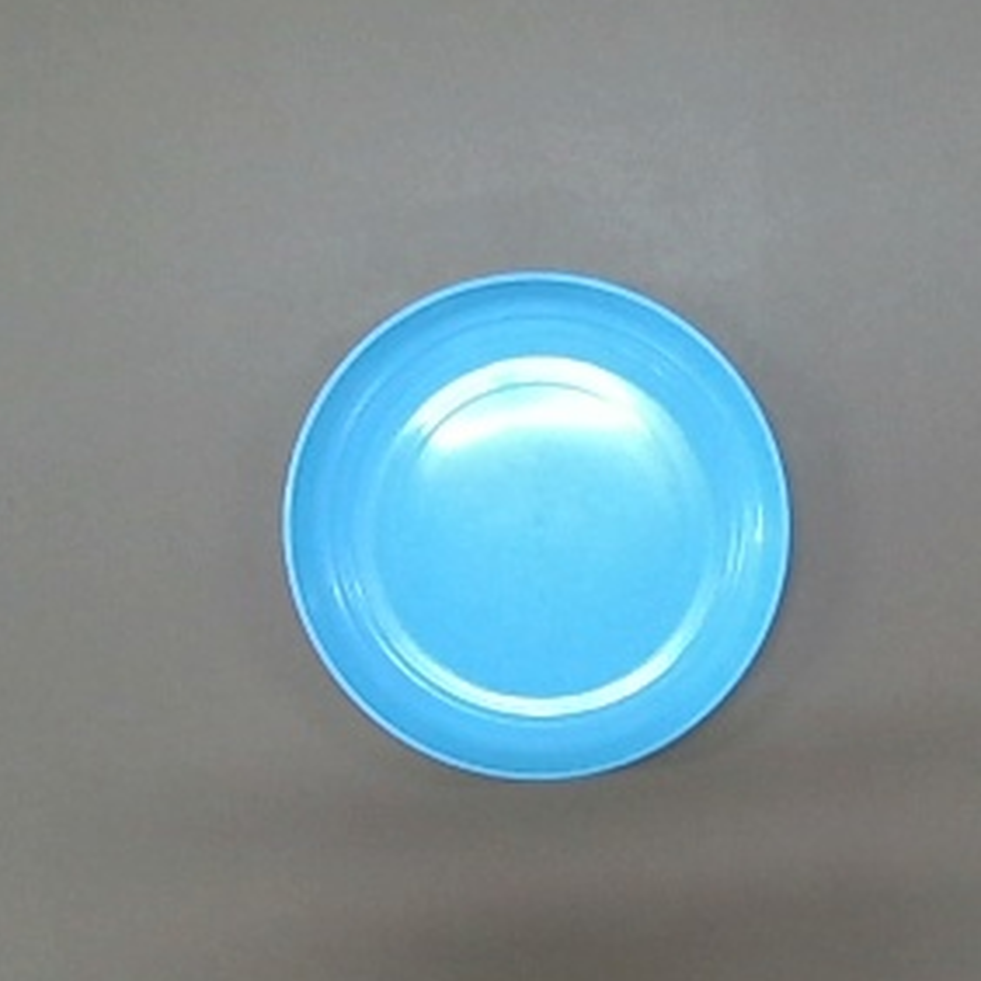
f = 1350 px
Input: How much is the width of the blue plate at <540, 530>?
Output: 19.8 centimeters
